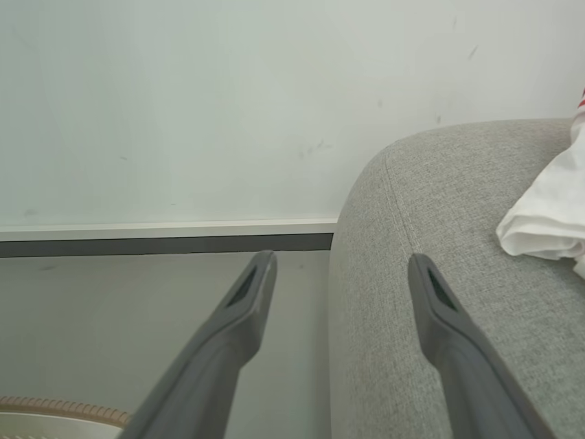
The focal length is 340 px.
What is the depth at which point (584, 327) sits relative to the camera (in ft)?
0.33

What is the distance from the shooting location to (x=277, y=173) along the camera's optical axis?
571mm

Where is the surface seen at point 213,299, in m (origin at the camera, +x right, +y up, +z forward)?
(-0.131, -0.133, 0.578)

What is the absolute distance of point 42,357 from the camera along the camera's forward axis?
1.669ft

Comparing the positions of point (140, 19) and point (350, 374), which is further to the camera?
point (140, 19)

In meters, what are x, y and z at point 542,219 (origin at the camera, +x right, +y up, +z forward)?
(0.103, 0.001, 0.125)

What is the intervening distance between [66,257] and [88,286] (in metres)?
0.11

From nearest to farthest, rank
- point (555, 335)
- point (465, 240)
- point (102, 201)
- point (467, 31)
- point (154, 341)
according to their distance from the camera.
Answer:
point (555, 335)
point (465, 240)
point (467, 31)
point (154, 341)
point (102, 201)

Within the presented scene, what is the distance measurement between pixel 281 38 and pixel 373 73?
0.426 ft

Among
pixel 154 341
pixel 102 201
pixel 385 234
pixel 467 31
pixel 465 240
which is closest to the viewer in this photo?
pixel 465 240

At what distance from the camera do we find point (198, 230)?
632 millimetres

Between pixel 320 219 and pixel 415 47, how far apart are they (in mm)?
312

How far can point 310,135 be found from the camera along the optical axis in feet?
1.73

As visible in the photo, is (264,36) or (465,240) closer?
(465,240)

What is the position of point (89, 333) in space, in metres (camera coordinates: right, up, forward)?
(-0.304, -0.173, 0.539)

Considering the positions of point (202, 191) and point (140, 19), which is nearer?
point (140, 19)

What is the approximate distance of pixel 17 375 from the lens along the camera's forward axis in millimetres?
488

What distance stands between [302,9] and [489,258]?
0.41m

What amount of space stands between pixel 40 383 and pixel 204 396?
21.66 inches

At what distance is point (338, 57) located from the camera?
460 millimetres

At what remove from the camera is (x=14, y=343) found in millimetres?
532

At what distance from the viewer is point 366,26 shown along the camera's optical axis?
435 mm

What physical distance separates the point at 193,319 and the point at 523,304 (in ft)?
1.67
